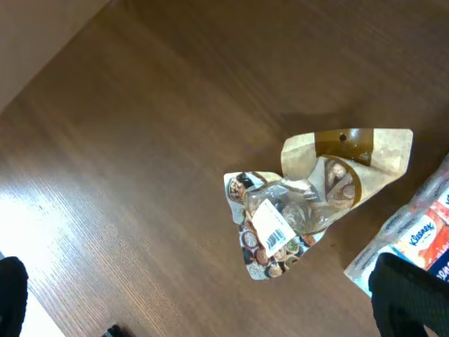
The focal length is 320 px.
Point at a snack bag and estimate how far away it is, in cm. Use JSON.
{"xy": [342, 162], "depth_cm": 35.0}
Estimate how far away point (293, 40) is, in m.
0.44
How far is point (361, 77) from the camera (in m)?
0.41
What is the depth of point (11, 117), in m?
0.48
